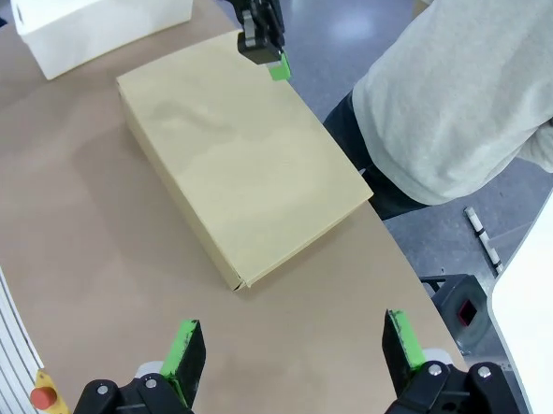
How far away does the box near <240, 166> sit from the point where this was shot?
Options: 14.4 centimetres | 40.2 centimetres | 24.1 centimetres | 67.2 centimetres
40.2 centimetres
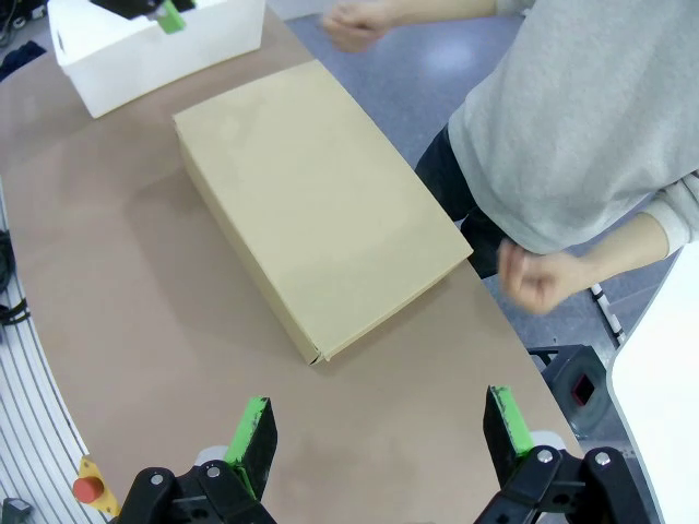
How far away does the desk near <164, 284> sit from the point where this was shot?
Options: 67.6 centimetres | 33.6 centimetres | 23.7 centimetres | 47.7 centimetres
47.7 centimetres
